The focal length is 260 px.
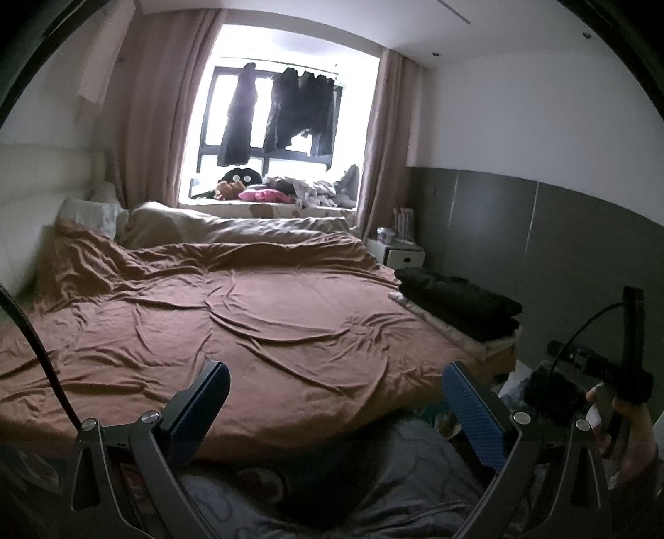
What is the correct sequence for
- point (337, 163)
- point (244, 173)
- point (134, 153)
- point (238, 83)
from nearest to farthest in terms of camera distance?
point (134, 153) → point (238, 83) → point (244, 173) → point (337, 163)

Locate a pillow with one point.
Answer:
(89, 212)

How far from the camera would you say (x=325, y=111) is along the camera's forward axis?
6.458 ft

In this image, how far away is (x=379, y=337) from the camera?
0.65 meters

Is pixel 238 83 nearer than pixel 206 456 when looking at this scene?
No

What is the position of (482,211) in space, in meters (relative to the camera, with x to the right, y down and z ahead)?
(1.050, -0.536, 1.508)

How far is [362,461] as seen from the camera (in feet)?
1.07

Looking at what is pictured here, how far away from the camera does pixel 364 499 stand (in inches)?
10.03

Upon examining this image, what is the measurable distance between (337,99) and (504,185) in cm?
187.8

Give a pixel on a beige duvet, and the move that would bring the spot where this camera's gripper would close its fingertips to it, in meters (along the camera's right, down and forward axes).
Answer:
(232, 226), offset (-0.569, -0.376, 1.186)

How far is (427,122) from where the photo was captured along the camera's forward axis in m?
1.82

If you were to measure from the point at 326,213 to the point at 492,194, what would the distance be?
1.35 metres

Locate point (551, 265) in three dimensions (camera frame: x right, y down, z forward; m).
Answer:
(1.283, -0.131, 1.079)

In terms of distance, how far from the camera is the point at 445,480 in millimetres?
265

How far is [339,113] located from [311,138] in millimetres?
422

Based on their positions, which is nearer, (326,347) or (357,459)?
(357,459)

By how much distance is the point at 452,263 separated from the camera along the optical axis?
5.866 ft

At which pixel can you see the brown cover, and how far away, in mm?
(248, 311), 701 mm

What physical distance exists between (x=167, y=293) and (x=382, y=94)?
7.055 ft

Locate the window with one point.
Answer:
(263, 103)

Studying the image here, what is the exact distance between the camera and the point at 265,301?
30.71 inches
